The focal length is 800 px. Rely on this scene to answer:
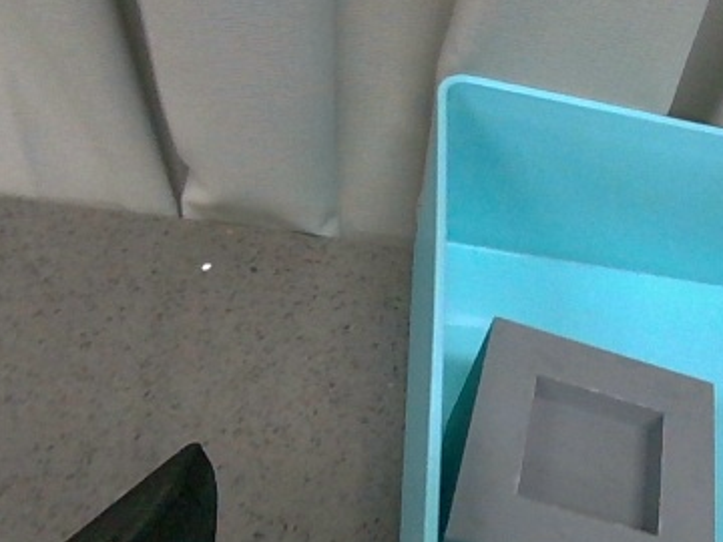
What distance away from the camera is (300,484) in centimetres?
33.4

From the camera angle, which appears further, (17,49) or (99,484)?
(17,49)

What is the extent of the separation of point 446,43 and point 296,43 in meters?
0.06

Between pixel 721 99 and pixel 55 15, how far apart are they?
0.29 meters

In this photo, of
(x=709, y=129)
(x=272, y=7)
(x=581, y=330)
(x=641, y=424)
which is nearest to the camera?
(x=641, y=424)

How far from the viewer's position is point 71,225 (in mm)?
406

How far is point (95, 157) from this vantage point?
39.2cm

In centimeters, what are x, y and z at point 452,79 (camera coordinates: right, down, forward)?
(4.0, -8.3, 35.0)

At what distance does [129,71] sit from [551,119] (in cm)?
18.3

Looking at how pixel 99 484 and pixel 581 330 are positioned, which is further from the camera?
pixel 581 330

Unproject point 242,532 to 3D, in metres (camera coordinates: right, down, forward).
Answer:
(-0.046, 0.103, 0.317)

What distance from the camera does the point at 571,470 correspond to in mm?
267

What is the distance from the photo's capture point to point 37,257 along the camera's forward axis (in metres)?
0.39

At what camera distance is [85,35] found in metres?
0.34

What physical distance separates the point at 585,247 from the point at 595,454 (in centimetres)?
17.5

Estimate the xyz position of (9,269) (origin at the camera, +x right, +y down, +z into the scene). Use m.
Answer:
(-0.158, 0.000, 0.385)

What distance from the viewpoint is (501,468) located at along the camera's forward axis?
255 millimetres

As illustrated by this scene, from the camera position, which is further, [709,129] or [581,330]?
[581,330]

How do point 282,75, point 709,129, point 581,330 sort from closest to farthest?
point 282,75, point 709,129, point 581,330

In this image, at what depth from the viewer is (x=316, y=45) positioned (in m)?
0.33

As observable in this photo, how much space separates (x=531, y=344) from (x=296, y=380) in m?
0.12

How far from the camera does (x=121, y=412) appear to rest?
34.5cm

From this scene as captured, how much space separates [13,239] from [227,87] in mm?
137
